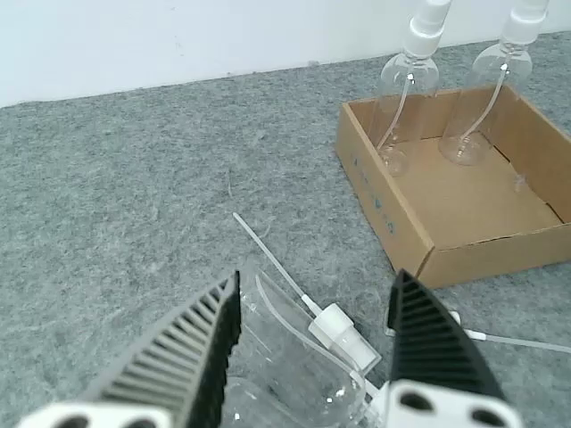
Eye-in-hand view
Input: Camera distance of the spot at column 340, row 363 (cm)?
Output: 25.6
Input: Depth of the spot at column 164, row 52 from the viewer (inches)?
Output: 17.5
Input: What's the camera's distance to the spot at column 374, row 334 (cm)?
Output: 27.9
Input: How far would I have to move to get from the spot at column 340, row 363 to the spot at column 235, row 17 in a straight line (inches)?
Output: 14.6
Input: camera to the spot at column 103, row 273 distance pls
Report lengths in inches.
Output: 11.9
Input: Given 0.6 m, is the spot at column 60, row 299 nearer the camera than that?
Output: Yes
